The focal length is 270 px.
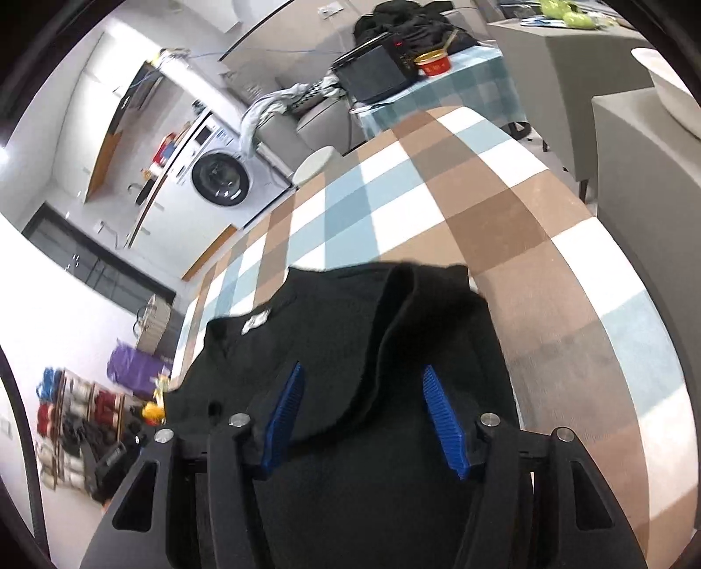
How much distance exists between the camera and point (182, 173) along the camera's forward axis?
190.3cm

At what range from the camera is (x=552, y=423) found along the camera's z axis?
10.3cm

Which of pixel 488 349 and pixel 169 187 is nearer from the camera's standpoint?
pixel 488 349

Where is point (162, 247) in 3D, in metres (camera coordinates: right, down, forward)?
(-2.600, -0.698, 2.782)

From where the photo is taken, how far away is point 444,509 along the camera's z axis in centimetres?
10.8

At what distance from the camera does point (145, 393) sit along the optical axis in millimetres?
1336

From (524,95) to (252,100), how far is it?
210.1cm

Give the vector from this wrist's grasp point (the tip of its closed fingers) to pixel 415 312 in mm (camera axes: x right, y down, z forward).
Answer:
(30, -30, 22)

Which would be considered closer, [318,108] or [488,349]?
[488,349]

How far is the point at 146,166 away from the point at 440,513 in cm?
410.2

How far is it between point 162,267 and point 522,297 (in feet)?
13.502

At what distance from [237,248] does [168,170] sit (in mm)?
2371

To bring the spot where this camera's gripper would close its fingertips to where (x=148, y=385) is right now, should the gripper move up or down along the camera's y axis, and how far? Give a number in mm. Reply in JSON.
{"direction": "down", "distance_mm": 549}

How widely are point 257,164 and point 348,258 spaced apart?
7.474ft

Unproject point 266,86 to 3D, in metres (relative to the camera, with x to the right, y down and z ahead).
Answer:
(-0.825, -1.856, 1.675)

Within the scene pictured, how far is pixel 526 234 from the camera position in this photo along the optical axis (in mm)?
162

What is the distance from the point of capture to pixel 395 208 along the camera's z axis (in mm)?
264

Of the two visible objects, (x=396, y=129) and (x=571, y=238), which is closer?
(x=571, y=238)

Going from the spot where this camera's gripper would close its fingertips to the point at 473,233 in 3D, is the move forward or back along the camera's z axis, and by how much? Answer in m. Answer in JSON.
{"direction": "forward", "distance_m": 0.063}

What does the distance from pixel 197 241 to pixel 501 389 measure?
3.444 m

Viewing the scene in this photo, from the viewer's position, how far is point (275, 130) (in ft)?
5.057

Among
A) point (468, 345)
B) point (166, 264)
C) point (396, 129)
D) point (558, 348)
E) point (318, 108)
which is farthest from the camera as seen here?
point (166, 264)

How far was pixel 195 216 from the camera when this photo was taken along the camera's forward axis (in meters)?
2.468

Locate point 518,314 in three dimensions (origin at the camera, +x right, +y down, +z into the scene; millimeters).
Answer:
(94, 8, 144)

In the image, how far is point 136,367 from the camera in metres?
1.345

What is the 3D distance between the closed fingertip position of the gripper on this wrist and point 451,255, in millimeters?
118

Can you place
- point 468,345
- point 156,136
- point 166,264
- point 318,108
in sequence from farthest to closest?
point 166,264, point 156,136, point 318,108, point 468,345
